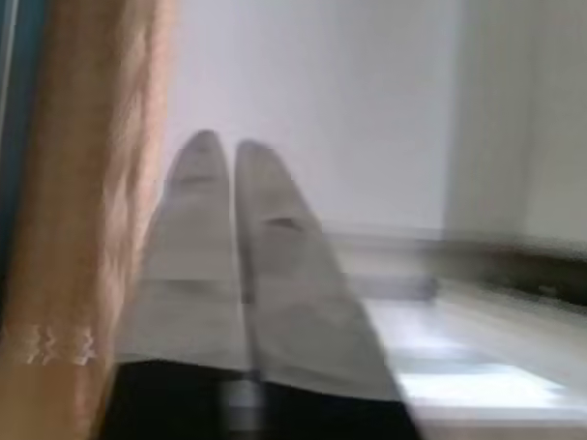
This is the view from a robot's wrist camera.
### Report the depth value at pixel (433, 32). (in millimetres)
Roughly 350 mm from the viewpoint.

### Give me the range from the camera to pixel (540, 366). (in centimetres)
Approximately 29.1 cm.

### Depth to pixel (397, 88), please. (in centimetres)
It's 34.5 cm away.

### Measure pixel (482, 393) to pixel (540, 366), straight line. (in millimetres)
Roughly 99 mm.

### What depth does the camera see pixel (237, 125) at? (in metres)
That's 0.315 m.

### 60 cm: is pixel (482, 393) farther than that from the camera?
No

